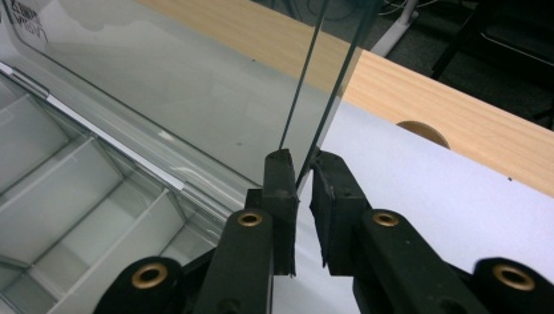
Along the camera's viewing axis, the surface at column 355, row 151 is 19.4 cm out.
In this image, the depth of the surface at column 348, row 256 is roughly 7.8 cm.
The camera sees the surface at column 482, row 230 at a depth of 16.8 cm.
